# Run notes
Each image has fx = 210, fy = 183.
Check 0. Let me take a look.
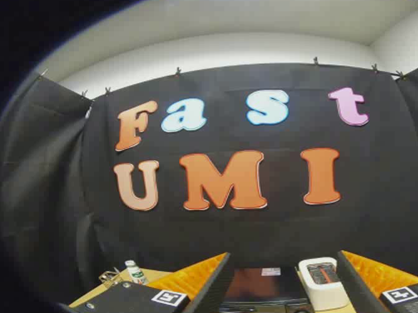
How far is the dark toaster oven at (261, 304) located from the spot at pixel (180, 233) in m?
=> Roughly 0.703 meters.
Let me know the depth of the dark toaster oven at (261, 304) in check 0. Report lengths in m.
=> 0.328 meters from the camera.
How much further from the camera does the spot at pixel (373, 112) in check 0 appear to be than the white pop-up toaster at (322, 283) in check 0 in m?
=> Roughly 0.408 meters.
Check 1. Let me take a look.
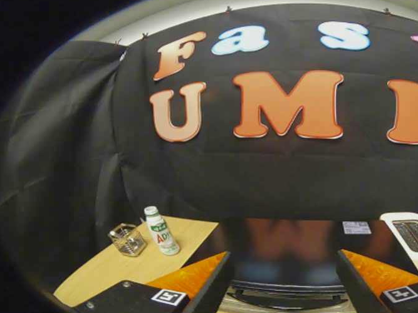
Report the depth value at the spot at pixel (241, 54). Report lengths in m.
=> Around 0.759 meters.
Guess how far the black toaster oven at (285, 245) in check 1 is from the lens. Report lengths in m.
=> Estimated at 0.296 meters.
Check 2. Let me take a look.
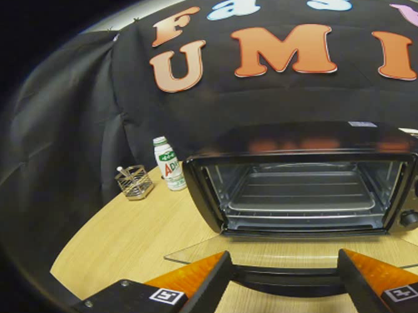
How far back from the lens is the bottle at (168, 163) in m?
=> Approximately 0.625 meters.
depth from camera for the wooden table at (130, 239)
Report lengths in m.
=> 0.433 meters from the camera.
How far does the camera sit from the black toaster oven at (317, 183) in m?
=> Estimated at 0.344 meters.
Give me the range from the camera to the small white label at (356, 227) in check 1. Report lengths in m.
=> Roughly 0.301 meters from the viewpoint.
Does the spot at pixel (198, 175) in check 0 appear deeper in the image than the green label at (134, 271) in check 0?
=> yes
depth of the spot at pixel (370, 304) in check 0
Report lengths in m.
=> The camera is 0.045 meters from the spot at pixel (370, 304) in check 0.
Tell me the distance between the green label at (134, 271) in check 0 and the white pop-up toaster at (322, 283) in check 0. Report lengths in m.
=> Estimated: 0.647 meters.
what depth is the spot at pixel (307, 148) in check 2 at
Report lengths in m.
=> 0.236 meters.
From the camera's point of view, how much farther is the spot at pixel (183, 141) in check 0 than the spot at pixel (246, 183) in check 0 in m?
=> Around 0.144 meters, I think.
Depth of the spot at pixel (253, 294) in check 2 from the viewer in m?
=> The spot at pixel (253, 294) in check 2 sits about 0.213 meters away.
